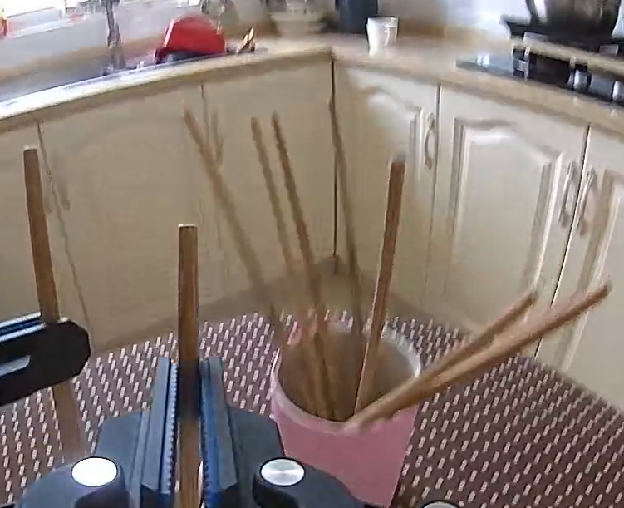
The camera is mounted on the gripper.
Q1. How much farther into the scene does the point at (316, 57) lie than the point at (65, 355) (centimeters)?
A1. Approx. 130 centimetres.

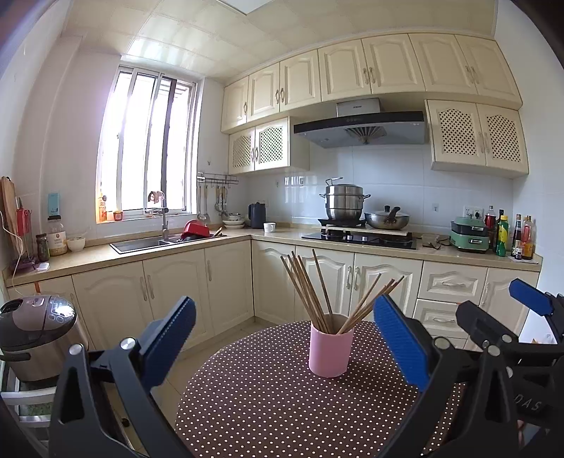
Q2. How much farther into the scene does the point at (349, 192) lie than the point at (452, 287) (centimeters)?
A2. Approx. 54 centimetres.

